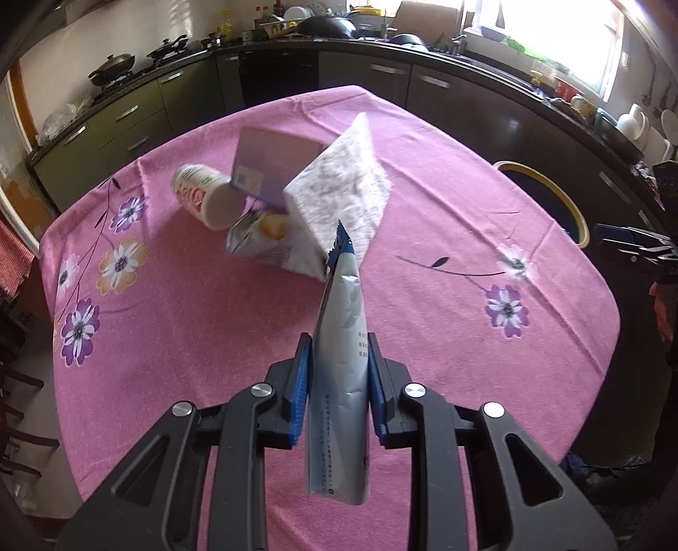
The silver-blue packet at (341, 369) is how far from the camera?
[A] 5.7 inches
[B] 3.4 inches

[B]

If you stretched a string from the silver-blue packet at (341, 369) straight to the pink tablecloth at (191, 322), how long would it be?
[A] 5.3 inches
[B] 3.7 inches

[A]

Let me know the depth of the pink tablecloth at (191, 322).
[A] 3.4 inches
[B] 6.6 inches

[B]

